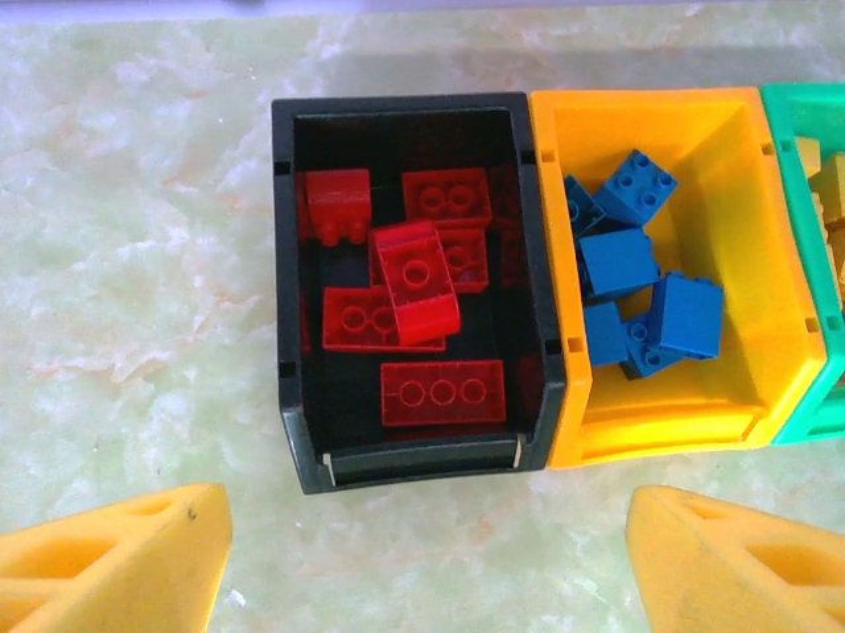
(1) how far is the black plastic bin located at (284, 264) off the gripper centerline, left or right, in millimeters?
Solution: 62 millimeters left
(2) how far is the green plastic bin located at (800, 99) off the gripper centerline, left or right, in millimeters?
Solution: 185 millimeters right
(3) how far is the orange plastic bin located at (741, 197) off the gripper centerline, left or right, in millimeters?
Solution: 158 millimeters right
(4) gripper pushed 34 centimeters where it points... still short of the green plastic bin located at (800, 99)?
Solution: no
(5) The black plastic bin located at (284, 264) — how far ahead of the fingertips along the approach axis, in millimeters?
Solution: 133 millimeters
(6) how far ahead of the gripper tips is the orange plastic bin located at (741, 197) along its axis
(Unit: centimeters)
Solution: 19.4 centimeters
